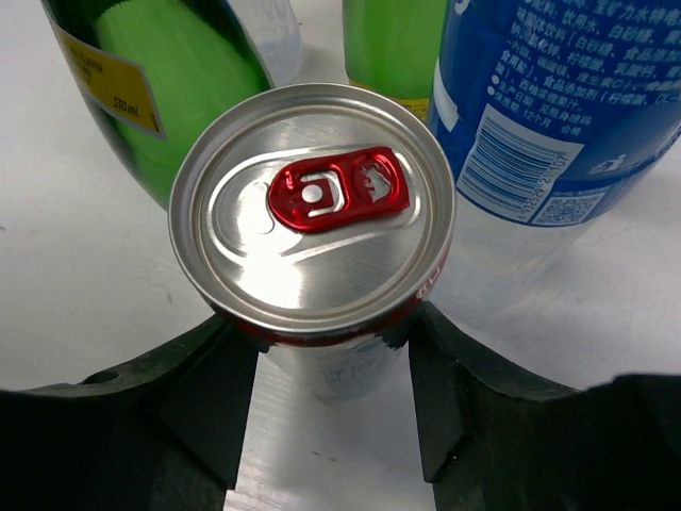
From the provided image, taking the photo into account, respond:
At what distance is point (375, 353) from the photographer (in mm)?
103

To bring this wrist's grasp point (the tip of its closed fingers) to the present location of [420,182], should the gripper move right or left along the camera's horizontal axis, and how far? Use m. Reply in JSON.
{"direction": "right", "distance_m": 0.020}

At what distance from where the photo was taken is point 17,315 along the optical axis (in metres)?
0.21

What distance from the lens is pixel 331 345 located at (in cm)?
8.2

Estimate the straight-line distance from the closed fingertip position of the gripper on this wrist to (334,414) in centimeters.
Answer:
6.4

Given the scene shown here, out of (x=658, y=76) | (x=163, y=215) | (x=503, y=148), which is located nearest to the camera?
(x=658, y=76)

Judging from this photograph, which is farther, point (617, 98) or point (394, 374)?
point (394, 374)

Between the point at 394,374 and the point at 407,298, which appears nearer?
the point at 407,298

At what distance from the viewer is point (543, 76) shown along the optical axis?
76mm

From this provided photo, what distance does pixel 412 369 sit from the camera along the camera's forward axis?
0.437ft

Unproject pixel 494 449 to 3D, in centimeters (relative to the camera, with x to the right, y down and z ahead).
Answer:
(2.0, 2.7, 5.7)

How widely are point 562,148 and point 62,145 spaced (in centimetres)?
28.2

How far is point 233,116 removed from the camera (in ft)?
0.29

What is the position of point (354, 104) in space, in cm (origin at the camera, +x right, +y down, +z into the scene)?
(0.1, -3.2, 9.1)

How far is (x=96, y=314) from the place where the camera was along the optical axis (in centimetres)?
20.9

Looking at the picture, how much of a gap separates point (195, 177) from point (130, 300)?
154 mm

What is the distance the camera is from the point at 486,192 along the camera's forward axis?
0.11m

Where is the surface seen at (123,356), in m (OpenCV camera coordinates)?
(-0.109, 0.050, 0.200)

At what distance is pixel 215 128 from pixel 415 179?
4.4 cm

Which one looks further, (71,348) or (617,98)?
(71,348)

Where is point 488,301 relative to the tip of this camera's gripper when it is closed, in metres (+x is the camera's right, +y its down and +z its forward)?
(0.069, 0.004, 0.041)

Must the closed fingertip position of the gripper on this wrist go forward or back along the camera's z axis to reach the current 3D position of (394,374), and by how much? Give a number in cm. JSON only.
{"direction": "forward", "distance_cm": 4.1}

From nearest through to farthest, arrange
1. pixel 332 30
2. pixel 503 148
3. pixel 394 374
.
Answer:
pixel 503 148
pixel 394 374
pixel 332 30

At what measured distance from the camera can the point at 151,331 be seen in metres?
0.20

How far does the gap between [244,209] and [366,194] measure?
0.97 inches

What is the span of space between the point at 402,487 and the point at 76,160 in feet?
0.83

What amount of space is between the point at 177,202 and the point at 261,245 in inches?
0.78
